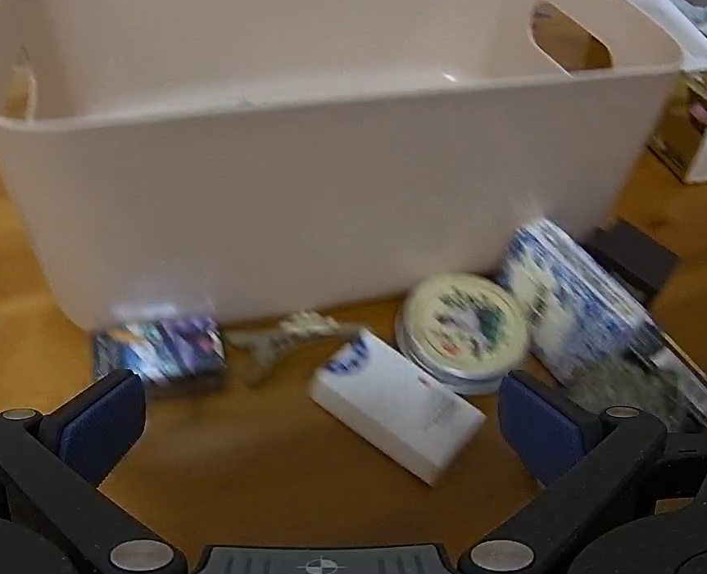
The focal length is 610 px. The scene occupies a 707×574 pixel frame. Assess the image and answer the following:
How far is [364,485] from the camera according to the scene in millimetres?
220

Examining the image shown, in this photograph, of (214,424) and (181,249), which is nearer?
(181,249)

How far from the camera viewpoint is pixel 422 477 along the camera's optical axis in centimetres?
21.9

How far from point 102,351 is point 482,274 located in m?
0.169

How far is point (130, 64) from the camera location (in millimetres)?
333

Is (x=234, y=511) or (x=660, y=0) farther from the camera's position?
(x=660, y=0)

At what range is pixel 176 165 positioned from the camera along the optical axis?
17.5 cm

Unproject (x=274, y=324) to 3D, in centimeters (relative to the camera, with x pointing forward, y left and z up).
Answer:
(25.7, 3.3, -1.6)

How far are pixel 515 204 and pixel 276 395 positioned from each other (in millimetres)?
124

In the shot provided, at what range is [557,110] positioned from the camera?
0.677 feet

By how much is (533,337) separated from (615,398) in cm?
5.2

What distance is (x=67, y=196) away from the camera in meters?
0.174

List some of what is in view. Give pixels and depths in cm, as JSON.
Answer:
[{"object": "small dark printed box", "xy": [161, 351], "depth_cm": 22.3}, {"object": "black block", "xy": [641, 257], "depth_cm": 27.2}, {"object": "round tin", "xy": [462, 331], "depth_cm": 24.7}, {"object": "white box", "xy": [395, 404], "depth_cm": 22.8}, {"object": "beige plastic bin", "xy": [325, 155], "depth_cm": 18.8}]

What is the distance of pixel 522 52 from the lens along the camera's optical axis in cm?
35.6

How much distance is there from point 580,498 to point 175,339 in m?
0.181

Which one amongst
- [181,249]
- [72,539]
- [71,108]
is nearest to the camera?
[72,539]

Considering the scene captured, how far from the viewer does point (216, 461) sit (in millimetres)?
220

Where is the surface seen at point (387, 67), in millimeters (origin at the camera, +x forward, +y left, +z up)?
(396, -24, 148)
